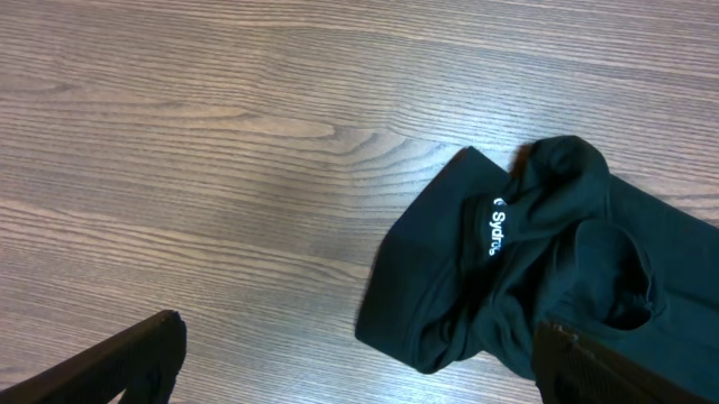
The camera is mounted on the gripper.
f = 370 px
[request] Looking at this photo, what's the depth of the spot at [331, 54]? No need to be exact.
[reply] It's roughly 338 mm from the lens.
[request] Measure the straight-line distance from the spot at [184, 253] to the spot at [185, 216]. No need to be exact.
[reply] Estimated: 36 mm.
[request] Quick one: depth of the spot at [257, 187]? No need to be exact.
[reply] That's 345 mm.
